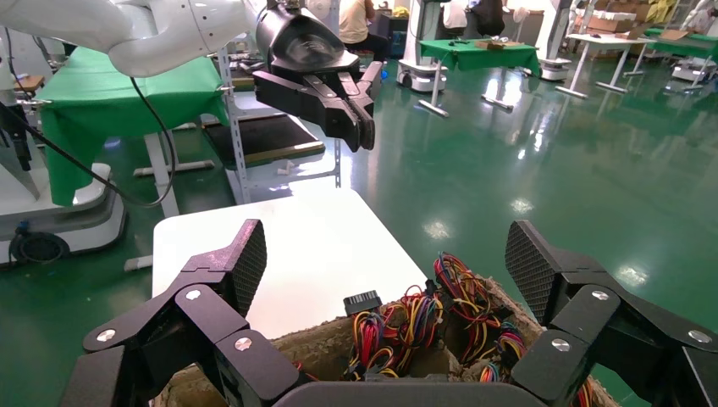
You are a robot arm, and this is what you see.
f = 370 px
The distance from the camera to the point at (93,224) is 1.888 metres.
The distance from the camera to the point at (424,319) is 0.389 metres.
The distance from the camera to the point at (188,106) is 1.442 metres.
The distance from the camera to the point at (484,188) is 2.555 metres.
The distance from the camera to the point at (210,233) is 0.959 metres.
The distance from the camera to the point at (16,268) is 1.834 metres.
